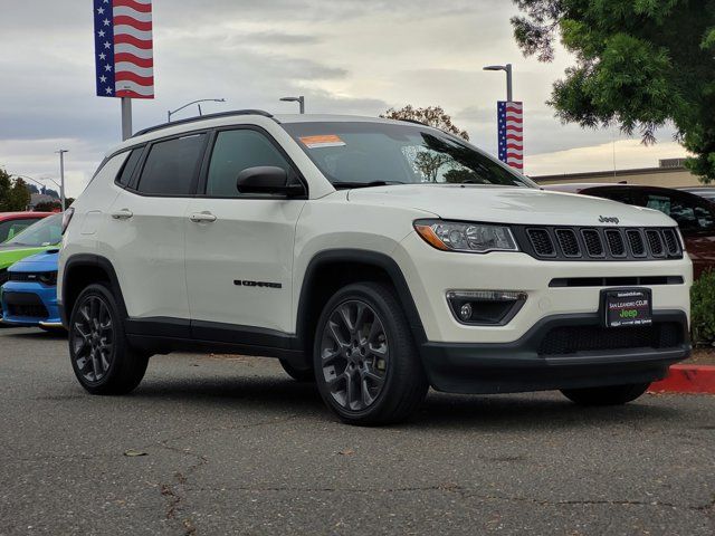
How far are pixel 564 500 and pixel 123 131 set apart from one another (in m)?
12.5

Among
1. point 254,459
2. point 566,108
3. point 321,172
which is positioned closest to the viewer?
point 254,459

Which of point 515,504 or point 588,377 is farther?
point 588,377

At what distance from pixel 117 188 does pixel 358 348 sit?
3050 millimetres

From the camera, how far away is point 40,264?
14.6 m

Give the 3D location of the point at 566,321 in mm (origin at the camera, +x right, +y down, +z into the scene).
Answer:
(1076, 273, 6242)

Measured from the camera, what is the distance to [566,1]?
1424 centimetres

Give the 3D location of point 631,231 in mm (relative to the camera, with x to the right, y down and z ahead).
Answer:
(1514, -200, 6707)

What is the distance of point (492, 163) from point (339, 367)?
210cm

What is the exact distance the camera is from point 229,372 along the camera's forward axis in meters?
10.5

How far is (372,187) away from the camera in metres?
7.05

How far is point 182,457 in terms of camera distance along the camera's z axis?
600 cm

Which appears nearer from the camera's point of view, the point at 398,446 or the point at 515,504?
the point at 515,504

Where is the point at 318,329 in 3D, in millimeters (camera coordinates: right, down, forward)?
(-219, 352, 6891)

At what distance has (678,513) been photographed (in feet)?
15.1

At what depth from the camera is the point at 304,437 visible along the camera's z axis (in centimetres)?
652

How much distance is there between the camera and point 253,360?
38.3ft

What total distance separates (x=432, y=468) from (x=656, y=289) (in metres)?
1.90

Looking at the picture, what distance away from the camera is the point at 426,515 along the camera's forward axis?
4637mm

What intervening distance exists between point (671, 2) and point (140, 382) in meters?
6.66

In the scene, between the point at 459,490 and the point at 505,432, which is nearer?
the point at 459,490

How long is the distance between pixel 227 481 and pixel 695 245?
7977mm

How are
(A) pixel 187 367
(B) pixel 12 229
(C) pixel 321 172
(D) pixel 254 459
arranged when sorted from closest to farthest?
(D) pixel 254 459
(C) pixel 321 172
(A) pixel 187 367
(B) pixel 12 229
